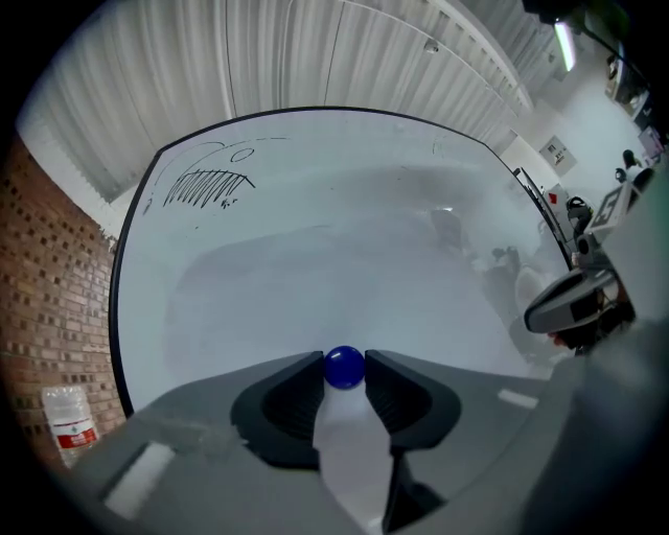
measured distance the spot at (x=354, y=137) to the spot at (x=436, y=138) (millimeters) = 222
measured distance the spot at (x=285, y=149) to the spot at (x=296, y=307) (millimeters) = 198
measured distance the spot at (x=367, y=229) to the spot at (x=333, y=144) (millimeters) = 142
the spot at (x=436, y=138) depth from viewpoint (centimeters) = 26
